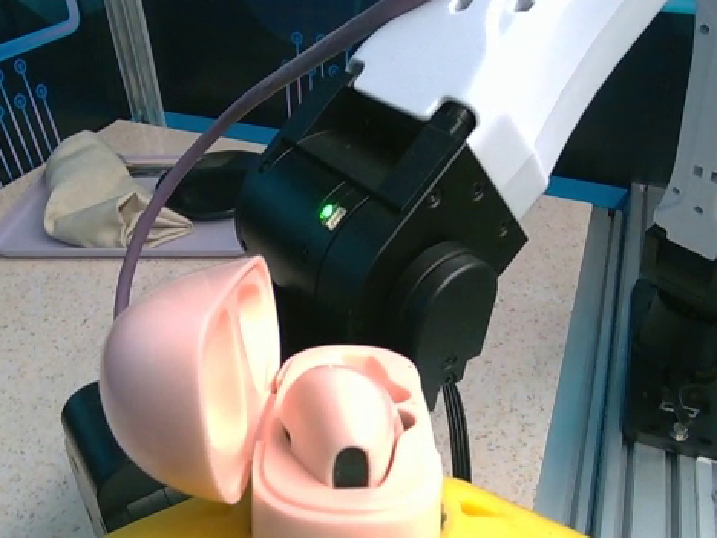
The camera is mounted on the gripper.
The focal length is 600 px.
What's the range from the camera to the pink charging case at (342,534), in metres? Approx. 0.053 m
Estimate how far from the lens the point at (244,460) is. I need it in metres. Approx. 0.061 m
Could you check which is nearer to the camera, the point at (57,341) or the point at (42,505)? The point at (42,505)
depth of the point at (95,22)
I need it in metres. Approx. 0.849 m
